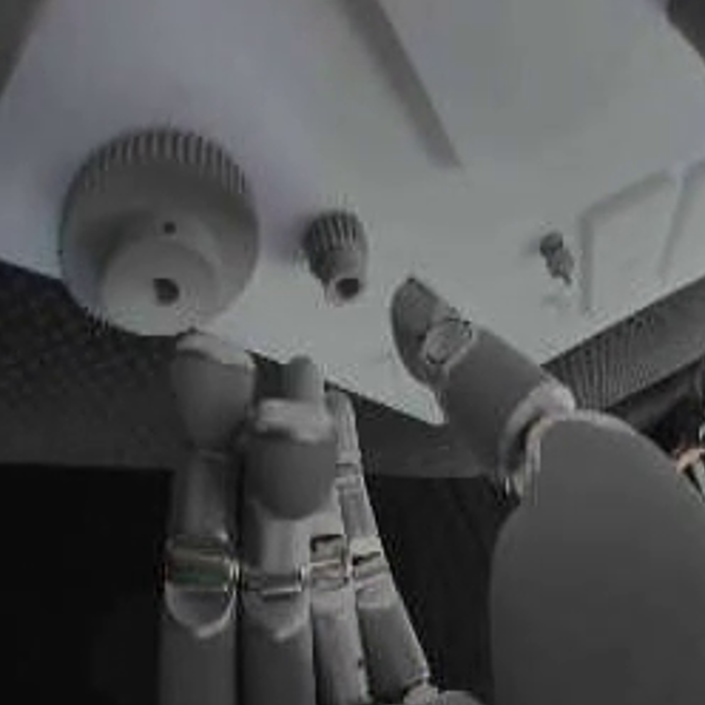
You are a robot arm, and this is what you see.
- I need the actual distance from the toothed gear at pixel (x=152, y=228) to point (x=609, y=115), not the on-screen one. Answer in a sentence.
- The distance is about 15.1 centimeters.
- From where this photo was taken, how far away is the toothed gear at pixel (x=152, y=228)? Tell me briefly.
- About 9.9 centimeters from the camera.
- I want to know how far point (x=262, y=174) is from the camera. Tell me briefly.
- Somewhere near 11.9 centimeters.
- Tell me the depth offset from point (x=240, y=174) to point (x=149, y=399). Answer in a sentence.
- It's 8.0 centimeters farther away.
